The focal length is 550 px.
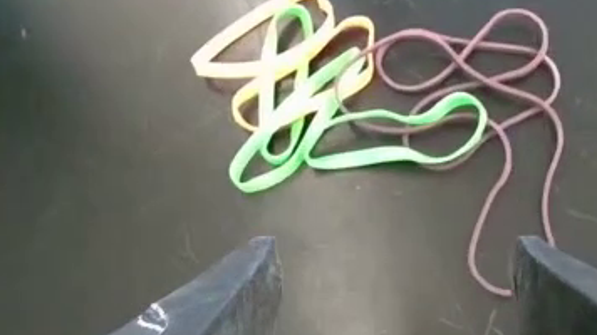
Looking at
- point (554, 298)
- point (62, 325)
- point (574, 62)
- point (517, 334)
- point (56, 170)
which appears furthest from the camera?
point (56, 170)

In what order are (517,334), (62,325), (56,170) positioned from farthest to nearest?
(56,170), (62,325), (517,334)

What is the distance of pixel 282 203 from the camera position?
0.757ft

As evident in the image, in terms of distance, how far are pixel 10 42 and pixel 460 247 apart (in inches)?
10.53

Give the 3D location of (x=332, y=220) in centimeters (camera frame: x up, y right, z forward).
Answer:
(-2.1, 1.4, 22.1)

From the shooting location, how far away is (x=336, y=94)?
235mm

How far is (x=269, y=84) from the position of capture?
0.250m

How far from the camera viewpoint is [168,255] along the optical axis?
0.778 ft

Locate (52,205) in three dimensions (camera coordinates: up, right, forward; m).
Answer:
(-0.018, -0.112, 0.266)

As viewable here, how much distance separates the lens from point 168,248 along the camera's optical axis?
9.39 inches

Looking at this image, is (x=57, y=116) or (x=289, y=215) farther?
(x=57, y=116)

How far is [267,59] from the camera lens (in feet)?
0.835

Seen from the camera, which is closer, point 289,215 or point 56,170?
point 289,215

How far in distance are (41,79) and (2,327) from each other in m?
0.127

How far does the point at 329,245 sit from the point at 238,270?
0.431 feet

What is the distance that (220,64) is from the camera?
265 millimetres

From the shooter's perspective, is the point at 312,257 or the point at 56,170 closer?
the point at 312,257

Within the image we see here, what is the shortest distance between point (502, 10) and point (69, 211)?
0.213m

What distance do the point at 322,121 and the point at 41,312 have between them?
14.5cm

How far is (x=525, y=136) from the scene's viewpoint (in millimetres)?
210

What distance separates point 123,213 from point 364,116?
0.115 metres

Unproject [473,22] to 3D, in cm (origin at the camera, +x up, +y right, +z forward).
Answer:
(6.4, 7.8, 23.8)

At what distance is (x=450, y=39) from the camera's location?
23.6 centimetres
